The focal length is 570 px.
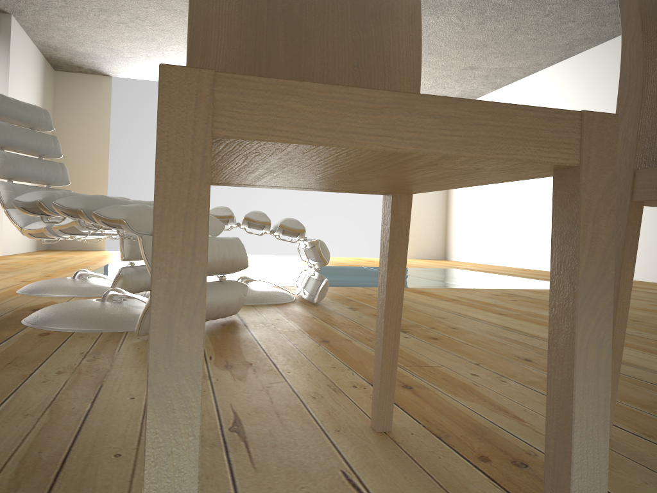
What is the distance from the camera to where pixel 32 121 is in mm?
3000

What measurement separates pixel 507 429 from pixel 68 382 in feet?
2.81

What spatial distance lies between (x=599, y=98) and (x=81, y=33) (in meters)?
5.63

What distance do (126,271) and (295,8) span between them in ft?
6.50

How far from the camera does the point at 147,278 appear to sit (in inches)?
106

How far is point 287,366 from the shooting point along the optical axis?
1373mm

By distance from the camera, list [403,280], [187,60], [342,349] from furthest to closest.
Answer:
[342,349] > [403,280] > [187,60]

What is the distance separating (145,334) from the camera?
162cm

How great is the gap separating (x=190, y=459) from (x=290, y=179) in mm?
389

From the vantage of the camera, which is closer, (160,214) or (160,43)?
(160,214)

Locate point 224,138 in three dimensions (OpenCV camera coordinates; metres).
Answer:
(-0.08, -0.07, 0.43)

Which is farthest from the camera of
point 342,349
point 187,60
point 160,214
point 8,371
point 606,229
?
point 342,349

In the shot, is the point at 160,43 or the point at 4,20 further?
the point at 160,43

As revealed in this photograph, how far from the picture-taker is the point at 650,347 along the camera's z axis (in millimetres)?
1808

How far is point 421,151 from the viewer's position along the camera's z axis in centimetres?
47

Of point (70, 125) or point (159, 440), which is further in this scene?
point (70, 125)

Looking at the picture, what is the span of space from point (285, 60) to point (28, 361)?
0.99 meters

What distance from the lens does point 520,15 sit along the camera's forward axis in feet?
17.5

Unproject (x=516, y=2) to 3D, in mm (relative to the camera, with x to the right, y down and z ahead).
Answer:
(1668, -2013, 5055)

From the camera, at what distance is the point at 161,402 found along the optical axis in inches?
16.2

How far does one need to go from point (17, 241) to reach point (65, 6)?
258 cm

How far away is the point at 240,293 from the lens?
2.04 meters

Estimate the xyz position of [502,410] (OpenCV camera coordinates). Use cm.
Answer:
(33, 34, 107)
